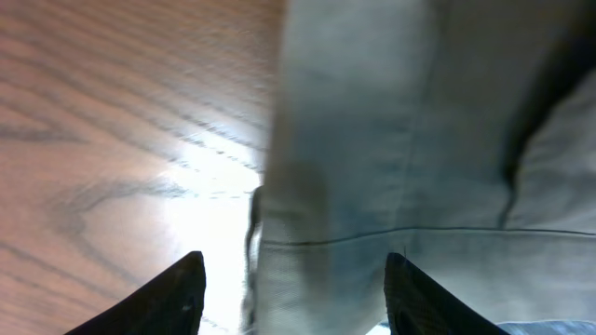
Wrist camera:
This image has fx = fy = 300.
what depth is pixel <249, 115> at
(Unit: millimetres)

125 mm or so.

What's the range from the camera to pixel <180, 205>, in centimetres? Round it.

It's about 14 cm away.

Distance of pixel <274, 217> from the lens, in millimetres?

Approximately 136 mm.

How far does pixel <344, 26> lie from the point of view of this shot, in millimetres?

Approximately 113 mm.

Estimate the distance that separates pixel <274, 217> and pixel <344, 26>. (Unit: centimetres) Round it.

I get 8 cm.

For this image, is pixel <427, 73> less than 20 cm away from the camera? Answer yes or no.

Yes.

